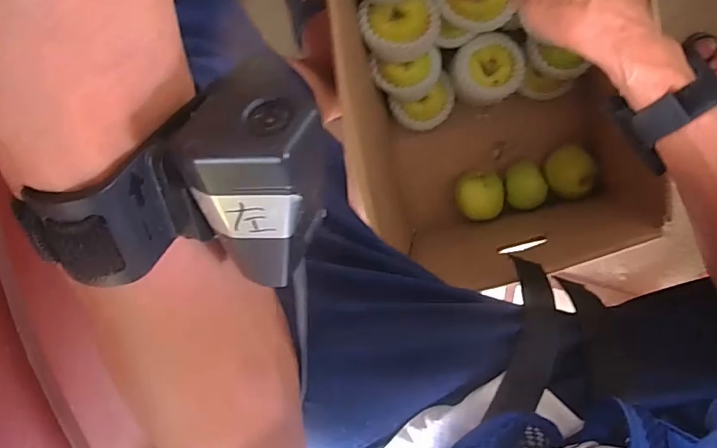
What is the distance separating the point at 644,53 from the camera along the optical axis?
10.45 inches

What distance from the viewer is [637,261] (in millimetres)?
690

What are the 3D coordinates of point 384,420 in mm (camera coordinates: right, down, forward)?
(12, 126, 328)

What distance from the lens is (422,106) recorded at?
0.625 m

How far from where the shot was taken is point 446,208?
0.689 meters

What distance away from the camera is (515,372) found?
1.079 feet

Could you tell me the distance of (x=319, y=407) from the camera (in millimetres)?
305

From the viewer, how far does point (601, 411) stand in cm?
29.3

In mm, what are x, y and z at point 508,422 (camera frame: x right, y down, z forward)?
(82, 115, 282)

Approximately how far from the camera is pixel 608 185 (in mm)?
590

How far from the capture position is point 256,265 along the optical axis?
0.542ft
